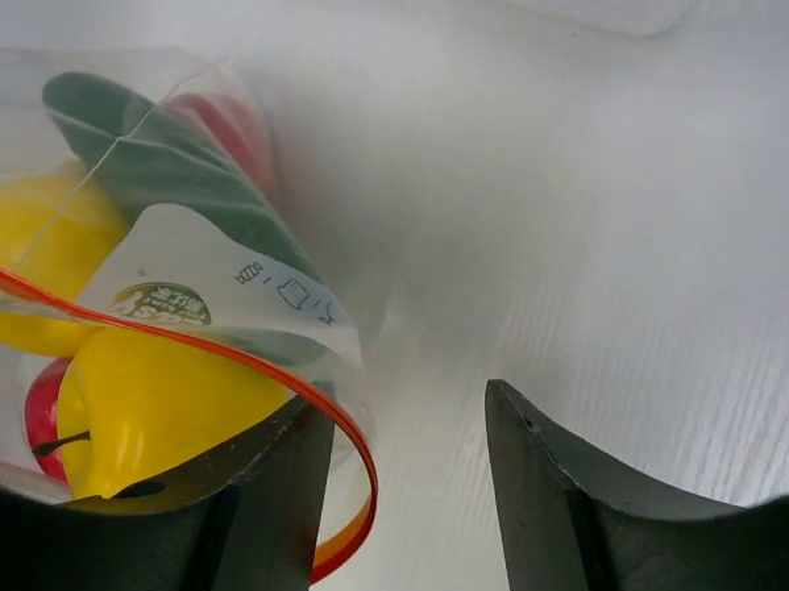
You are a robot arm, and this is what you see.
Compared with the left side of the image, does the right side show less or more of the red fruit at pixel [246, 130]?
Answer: less
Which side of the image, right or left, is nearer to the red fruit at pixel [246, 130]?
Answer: left
